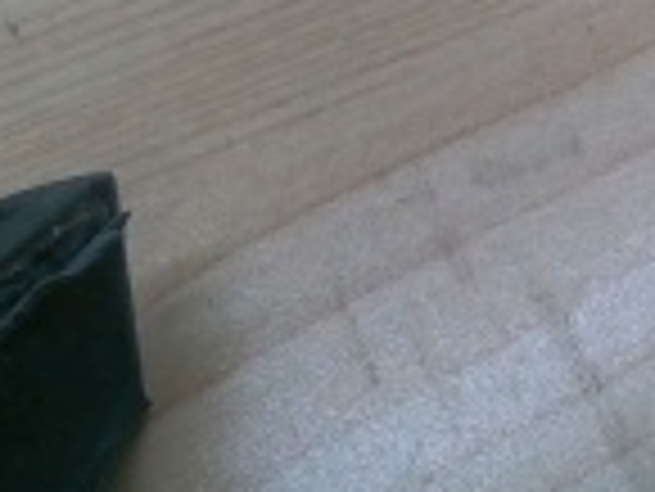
distance from camera to the surface at (97, 385)? Answer: 8.3 cm
Depth reading at the surface at (196, 291)? Answer: 10.7 cm
Could you estimate how far the surface at (345, 390) is from the camera? Answer: 10.1 cm
Looking at this photo, what's the depth of the surface at (196, 322)? Answer: 10.6 cm
Give me the range from the camera to the surface at (607, 449). Answer: 9.4 cm
Compute the depth of the surface at (60, 489) in camera coordinates. Answer: 7.9 cm
